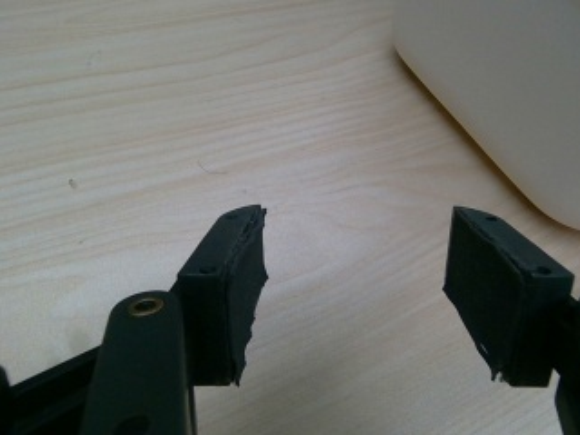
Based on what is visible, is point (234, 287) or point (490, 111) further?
point (490, 111)

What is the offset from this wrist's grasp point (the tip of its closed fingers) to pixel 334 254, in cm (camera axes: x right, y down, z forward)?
(-0.2, 0.7, 4.4)

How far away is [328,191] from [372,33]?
0.417ft

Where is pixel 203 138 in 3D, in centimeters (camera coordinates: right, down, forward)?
(-3.9, -3.6, 18.6)

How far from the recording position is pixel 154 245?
15.5 centimetres

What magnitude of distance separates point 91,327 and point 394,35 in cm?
20.0

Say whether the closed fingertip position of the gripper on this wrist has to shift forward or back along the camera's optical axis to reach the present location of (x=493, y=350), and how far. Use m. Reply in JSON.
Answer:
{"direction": "back", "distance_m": 0.034}

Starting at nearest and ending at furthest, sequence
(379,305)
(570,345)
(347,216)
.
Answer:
(570,345) → (379,305) → (347,216)

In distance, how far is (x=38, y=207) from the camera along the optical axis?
162 mm

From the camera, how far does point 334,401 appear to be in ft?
0.417

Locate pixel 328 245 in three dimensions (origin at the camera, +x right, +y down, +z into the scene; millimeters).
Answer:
(16, 11, 158)

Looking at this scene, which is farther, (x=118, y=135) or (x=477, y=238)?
(x=118, y=135)

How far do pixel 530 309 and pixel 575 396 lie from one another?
1.6 centimetres

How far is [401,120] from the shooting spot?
0.199 metres

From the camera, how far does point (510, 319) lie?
0.237ft

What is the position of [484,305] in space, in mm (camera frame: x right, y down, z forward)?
(43, 19, 82)

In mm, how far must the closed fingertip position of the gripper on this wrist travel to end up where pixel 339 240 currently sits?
47

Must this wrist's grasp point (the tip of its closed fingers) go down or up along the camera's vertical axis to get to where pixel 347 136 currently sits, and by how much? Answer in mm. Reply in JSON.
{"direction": "up", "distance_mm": 47}

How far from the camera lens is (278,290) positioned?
0.483 feet

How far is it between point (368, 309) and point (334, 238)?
0.105 feet

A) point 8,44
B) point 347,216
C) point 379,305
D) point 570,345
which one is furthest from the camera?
point 8,44

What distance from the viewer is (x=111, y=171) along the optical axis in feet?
0.569

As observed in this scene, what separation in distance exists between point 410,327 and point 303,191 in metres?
0.071

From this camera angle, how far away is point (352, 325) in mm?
141

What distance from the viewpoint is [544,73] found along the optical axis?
138 mm

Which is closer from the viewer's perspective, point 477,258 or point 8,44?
point 477,258

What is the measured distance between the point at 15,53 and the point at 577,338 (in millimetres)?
260
